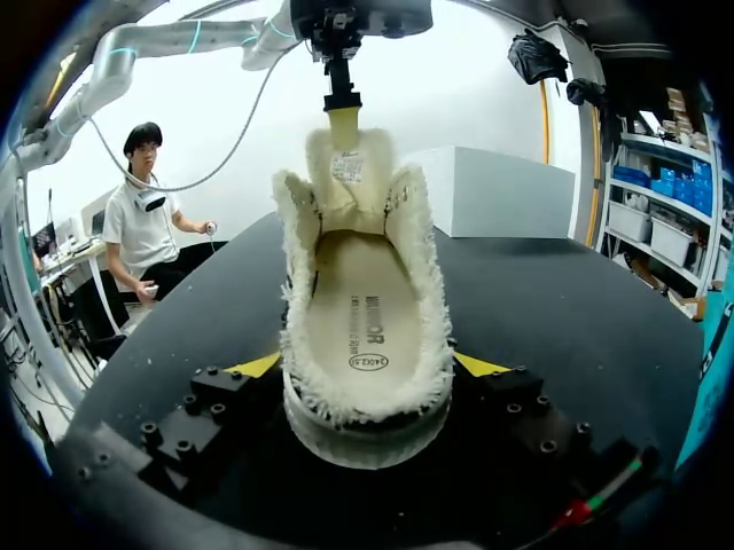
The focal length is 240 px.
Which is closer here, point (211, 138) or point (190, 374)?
point (190, 374)

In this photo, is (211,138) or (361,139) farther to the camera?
(211,138)

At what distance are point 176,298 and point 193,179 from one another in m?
1.48

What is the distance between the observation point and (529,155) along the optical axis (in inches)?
39.55

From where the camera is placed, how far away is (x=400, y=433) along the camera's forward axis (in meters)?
0.07

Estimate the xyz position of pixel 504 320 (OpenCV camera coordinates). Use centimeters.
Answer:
(10.4, 3.6, 16.2)

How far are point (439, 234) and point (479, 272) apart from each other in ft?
0.48

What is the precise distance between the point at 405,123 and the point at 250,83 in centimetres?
96.7

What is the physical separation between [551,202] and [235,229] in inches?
62.21

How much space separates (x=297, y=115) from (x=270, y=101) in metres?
0.21

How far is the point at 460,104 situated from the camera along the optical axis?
39.71 inches

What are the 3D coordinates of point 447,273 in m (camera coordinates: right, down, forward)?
(0.082, 0.000, 0.241)

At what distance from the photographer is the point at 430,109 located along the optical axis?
1.07 meters

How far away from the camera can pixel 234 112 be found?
104.0 cm

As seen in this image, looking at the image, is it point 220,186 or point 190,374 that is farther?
point 220,186

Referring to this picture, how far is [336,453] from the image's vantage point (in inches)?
2.65

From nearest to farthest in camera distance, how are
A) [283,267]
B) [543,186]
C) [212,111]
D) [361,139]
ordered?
[361,139]
[283,267]
[543,186]
[212,111]

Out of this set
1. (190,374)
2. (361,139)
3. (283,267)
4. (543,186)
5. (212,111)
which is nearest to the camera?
(190,374)

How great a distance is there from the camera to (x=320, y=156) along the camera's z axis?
0.16m

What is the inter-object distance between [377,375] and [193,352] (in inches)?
5.23

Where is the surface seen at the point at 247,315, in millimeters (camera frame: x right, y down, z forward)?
(-98, 34, 175)

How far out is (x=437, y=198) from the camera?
1.281 feet

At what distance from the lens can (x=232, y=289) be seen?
217mm
